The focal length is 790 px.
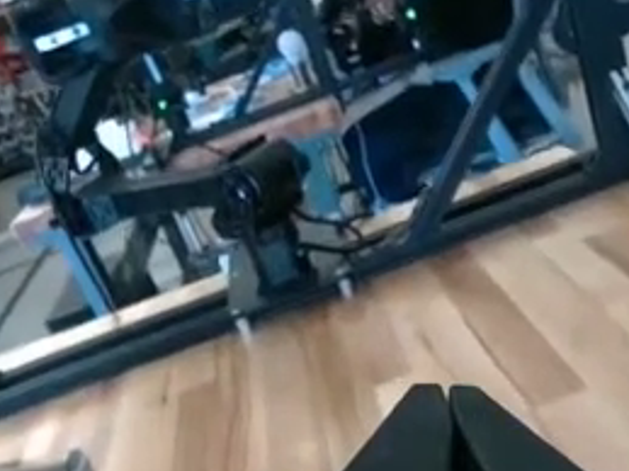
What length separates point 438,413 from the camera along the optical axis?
92 mm

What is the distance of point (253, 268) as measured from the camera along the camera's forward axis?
82.3 cm

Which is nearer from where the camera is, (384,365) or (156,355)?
(384,365)

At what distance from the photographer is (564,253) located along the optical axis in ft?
2.27

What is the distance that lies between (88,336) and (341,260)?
0.32 m

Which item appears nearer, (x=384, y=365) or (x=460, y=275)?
(x=384, y=365)

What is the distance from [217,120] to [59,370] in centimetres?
122.7

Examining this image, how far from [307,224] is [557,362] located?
37.8 cm

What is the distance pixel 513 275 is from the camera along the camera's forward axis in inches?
26.99

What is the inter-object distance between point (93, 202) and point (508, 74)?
454 mm

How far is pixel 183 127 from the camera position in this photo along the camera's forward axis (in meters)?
1.98

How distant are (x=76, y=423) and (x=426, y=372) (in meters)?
0.34

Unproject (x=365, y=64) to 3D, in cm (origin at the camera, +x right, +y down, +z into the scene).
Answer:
(13.3, -42.9, 202.5)

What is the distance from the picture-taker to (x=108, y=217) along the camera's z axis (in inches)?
34.53

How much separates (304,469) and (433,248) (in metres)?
0.33

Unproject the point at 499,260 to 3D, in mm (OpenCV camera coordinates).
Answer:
(172, 24, 723)

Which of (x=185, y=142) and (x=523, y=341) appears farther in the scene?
(x=185, y=142)

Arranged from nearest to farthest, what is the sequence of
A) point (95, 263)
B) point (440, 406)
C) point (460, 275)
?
point (440, 406)
point (460, 275)
point (95, 263)

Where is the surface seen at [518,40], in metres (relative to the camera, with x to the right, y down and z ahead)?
(0.193, -0.183, 0.744)

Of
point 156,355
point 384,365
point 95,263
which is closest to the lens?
point 384,365

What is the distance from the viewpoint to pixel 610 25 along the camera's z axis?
74.0 cm

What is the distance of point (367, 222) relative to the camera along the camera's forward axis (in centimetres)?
93.0

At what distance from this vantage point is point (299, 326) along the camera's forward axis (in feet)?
2.45
